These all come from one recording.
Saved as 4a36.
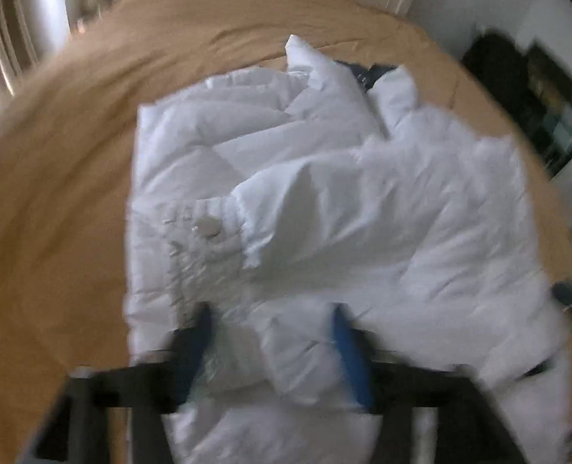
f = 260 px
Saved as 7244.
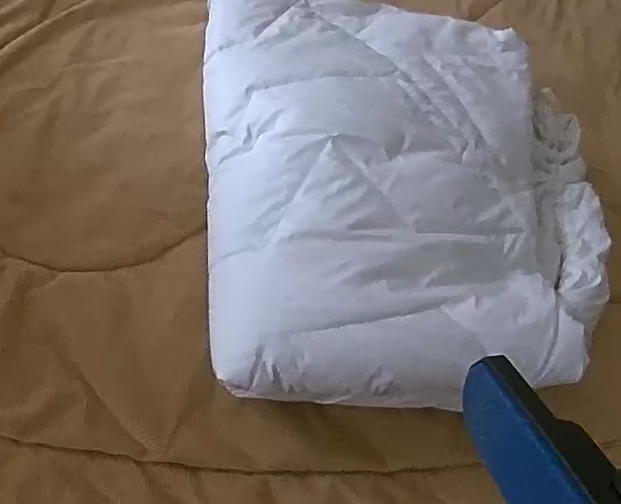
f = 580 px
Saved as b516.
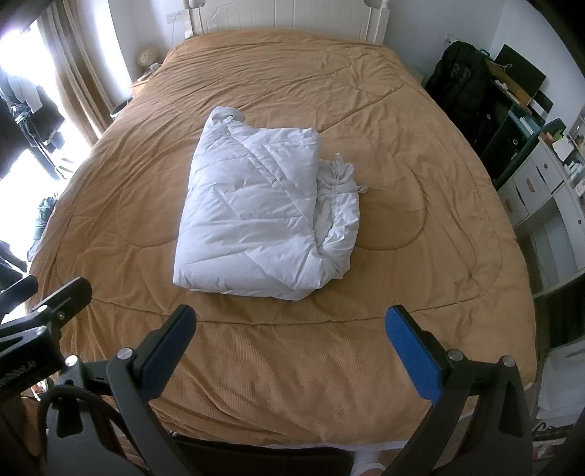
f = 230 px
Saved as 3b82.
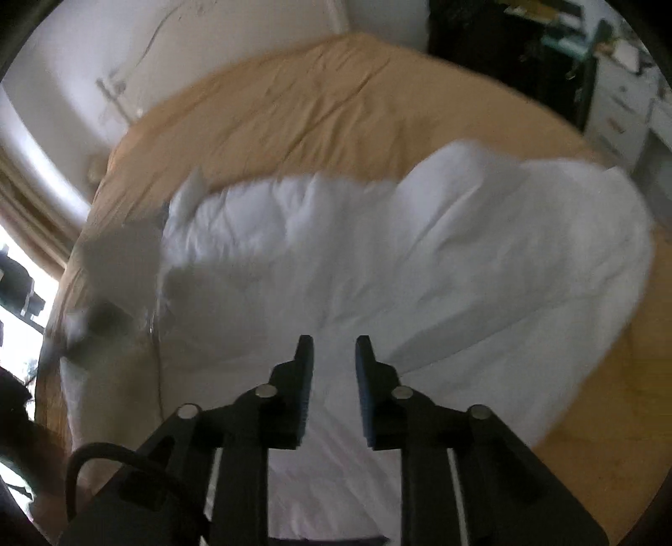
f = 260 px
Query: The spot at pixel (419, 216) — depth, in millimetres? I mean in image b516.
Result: 461 mm
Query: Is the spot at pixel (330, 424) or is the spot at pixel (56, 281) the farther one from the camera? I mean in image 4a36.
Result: the spot at pixel (56, 281)
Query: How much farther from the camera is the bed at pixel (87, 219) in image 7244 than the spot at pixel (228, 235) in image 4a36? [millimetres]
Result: 284 mm
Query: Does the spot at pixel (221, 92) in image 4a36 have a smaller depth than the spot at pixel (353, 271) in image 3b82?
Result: no
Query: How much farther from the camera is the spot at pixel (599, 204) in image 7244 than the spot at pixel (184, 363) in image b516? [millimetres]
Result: 131 mm
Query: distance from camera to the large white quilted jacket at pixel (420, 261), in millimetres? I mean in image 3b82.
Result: 163 mm
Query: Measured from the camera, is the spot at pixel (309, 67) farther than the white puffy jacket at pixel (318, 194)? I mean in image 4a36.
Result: yes
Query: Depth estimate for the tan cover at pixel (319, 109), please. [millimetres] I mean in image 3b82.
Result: 425 mm
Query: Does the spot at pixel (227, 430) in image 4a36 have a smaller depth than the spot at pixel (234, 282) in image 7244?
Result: yes
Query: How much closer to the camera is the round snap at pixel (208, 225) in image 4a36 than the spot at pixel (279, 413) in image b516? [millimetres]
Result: 134 mm
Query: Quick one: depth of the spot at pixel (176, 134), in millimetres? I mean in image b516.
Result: 570 mm
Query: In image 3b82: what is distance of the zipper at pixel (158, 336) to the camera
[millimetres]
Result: 216 mm
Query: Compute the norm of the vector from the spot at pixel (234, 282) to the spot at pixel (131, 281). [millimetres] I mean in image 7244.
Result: 104 mm
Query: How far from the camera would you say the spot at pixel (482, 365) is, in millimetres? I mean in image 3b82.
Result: 123 mm
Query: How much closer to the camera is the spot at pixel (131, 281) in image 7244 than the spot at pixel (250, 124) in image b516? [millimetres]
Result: 166 mm
